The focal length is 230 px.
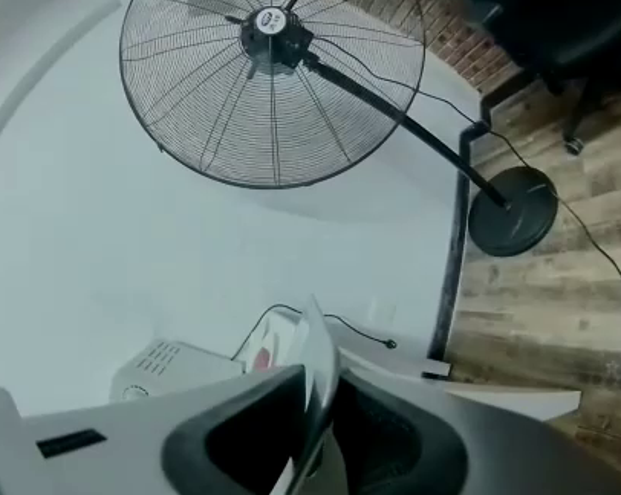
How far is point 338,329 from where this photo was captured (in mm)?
730

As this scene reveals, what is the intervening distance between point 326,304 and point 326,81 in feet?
2.18

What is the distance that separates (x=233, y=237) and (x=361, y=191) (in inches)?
19.10

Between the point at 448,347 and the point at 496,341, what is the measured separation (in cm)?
21.6

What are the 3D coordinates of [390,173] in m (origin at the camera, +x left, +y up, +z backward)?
(-0.326, 0.308, -0.897)

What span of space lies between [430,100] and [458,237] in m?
0.74

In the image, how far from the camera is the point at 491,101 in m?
0.96

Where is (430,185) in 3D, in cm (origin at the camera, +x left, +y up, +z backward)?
(-54.0, 28.7, -95.7)

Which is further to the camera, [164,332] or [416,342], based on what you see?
[416,342]

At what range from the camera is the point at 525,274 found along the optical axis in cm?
64.6

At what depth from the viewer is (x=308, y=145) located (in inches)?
22.68

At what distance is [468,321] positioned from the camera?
0.80 m

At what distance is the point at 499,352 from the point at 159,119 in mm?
1275

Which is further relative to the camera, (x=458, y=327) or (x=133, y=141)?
(x=458, y=327)

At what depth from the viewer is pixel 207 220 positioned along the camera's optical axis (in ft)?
2.20

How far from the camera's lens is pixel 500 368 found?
60.1 centimetres

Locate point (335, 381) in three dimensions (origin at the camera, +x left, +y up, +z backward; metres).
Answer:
(-0.011, -0.059, -0.093)

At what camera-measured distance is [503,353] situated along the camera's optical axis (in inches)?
24.20

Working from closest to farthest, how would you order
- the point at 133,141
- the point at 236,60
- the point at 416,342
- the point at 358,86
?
the point at 236,60 → the point at 358,86 → the point at 133,141 → the point at 416,342

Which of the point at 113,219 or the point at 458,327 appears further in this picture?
the point at 458,327

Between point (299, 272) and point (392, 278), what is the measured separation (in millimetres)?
356

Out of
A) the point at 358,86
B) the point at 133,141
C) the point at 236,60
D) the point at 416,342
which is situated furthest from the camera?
the point at 416,342

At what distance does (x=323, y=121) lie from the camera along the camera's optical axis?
572 mm
